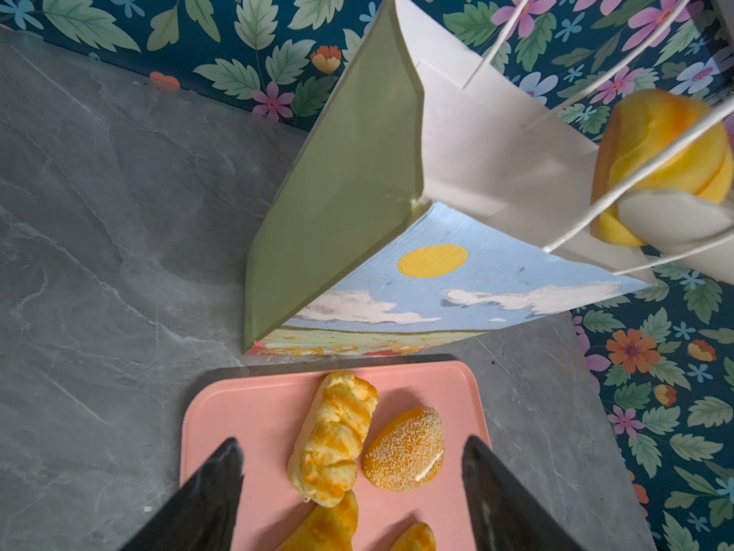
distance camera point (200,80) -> That's 386 millimetres.
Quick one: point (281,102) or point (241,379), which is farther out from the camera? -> Point (281,102), it's more distant.
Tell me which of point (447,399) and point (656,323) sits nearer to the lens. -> Point (447,399) sits closer.
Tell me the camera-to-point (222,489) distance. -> It's roughly 71 millimetres from the lens.
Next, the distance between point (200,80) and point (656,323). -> They're about 919 millimetres apart.
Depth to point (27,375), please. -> It's roughly 216 millimetres from the lens.
